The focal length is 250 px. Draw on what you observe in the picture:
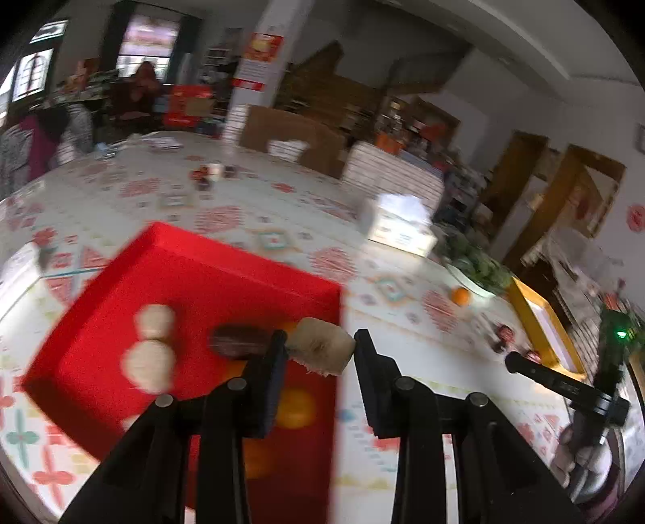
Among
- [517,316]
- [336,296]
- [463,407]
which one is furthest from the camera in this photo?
[517,316]

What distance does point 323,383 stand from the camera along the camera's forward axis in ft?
0.654

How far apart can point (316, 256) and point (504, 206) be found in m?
3.528

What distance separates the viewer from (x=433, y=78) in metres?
3.141

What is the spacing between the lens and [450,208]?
3446 millimetres

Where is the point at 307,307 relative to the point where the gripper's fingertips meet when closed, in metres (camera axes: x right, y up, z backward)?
(-0.014, -0.003, -0.134)

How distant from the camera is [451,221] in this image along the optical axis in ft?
11.289

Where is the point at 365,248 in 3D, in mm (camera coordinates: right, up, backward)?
(76, 39, -419)

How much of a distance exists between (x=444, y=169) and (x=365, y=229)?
2675 millimetres

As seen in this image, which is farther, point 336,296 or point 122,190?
point 122,190

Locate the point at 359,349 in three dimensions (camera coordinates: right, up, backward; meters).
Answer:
(0.017, -0.033, -0.102)

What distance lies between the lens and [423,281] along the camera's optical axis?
0.404m

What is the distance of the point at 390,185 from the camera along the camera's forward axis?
891 mm

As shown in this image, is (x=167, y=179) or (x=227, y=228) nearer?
(x=227, y=228)

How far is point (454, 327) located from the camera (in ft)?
1.095

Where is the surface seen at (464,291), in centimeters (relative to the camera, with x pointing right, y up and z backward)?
(24.5, -3.4, -37.4)

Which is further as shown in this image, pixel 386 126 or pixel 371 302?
pixel 386 126

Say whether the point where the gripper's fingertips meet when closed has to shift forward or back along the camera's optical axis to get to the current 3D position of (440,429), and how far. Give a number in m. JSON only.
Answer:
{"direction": "back", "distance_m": 0.078}

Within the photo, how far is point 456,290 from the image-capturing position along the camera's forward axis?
382mm

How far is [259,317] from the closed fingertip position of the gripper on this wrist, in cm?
11.7

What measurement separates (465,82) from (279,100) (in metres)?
3.307

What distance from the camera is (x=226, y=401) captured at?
0.215ft

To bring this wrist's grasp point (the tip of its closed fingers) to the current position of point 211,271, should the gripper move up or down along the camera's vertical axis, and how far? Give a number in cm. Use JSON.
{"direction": "up", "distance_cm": 3.5}

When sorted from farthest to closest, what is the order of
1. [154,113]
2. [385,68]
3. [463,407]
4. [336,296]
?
[385,68] → [154,113] → [336,296] → [463,407]

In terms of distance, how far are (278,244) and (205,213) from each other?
12.6 centimetres

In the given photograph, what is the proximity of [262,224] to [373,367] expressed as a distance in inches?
12.51

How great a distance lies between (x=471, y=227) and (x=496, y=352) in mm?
3608
